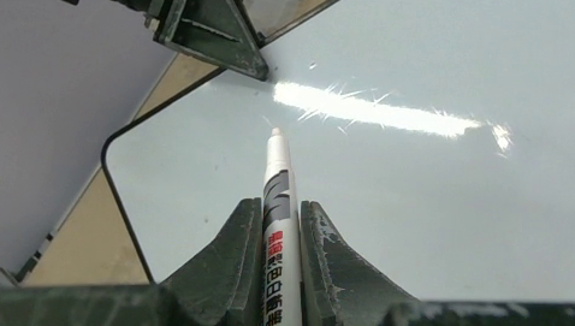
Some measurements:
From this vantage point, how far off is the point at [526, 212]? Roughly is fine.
37 cm.
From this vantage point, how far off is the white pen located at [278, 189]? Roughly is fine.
15 cm.
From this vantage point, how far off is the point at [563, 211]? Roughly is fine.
36 cm.
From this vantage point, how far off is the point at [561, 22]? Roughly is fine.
35 cm.
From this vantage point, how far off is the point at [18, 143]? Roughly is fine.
76 cm.
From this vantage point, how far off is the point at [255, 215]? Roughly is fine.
12 cm.
